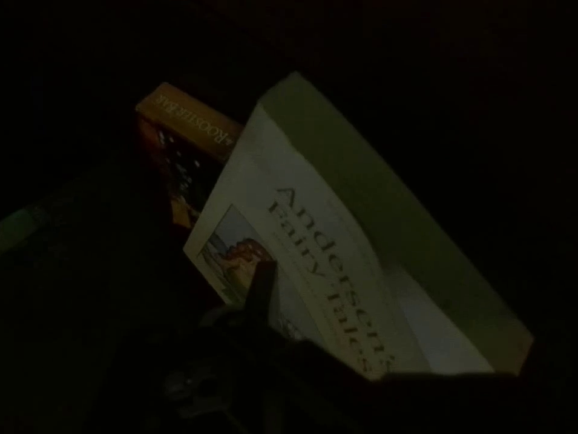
<question>Work out how far the surface at x=119, y=288 is from the camera's viewpoint. (Unit: millimeters) A rough figure will do.</question>
<answer>351 millimeters</answer>
<question>Estimate depth: the surface at x=497, y=53. (Unit: millimeters) A rough figure will do.</question>
<answer>141 millimeters</answer>
<question>How far from the camera would you say the surface at x=218, y=146 is, in millimeters? A rough figure will do.</question>
<answer>248 millimeters</answer>
<question>Next, the distance between the surface at x=119, y=288 and the surface at x=54, y=257. (Unit: millimeters) A rough figure will do.</question>
<answer>51 millimeters</answer>
<question>For this image, is the camera closer to the surface at x=132, y=214 or not, when compared with the surface at x=218, y=148?</question>
<answer>no</answer>
